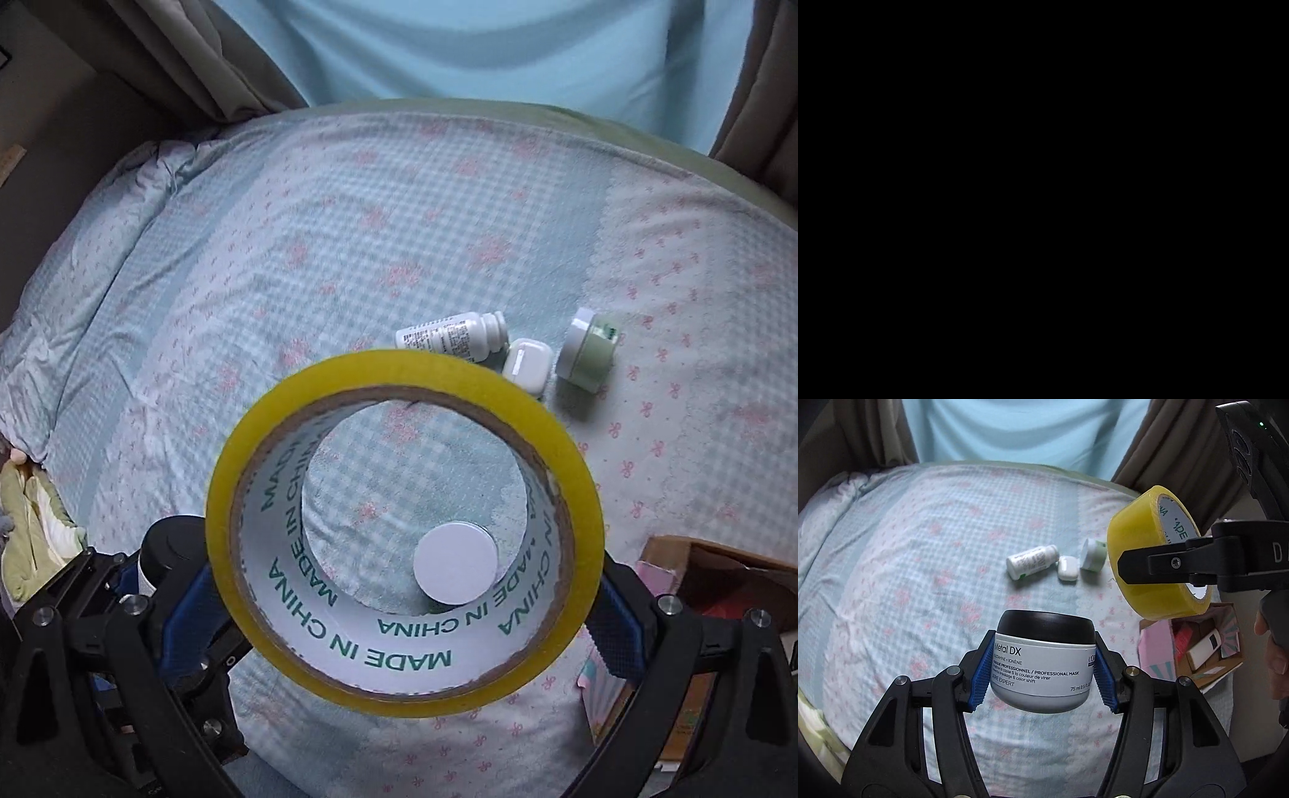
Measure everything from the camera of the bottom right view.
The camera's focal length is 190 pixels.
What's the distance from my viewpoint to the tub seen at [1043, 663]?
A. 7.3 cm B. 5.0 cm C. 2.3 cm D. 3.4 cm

A

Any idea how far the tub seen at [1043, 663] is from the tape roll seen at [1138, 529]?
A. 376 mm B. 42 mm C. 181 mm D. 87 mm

D

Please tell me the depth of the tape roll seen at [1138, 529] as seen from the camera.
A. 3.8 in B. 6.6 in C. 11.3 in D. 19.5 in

A

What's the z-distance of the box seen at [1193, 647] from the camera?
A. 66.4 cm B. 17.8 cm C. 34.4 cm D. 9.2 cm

C

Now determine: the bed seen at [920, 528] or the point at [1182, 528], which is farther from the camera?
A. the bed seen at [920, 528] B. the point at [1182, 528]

A

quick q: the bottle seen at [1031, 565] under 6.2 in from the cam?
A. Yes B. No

B

